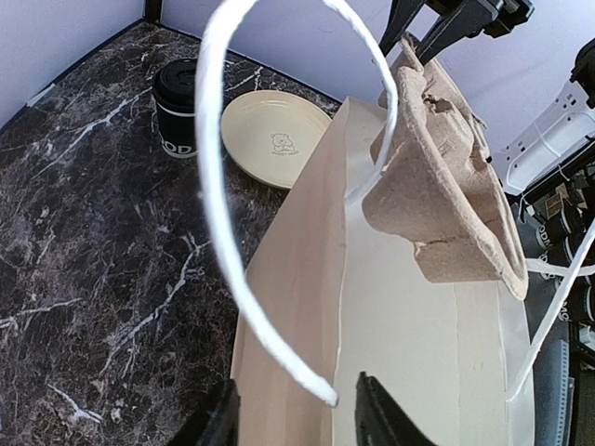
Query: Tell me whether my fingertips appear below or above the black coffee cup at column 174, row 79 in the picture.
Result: In the picture, the fingertips are below the black coffee cup at column 174, row 79.
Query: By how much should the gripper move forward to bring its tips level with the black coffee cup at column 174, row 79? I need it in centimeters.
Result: In the gripper's forward direction, the gap from the tips to the black coffee cup at column 174, row 79 measures 29.8 centimeters.
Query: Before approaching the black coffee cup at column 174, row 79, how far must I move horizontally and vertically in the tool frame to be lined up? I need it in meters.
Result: The sideways and vertical offset from the gripper's axis to the black coffee cup at column 174, row 79 is 0.136 meters left and 0.107 meters up.
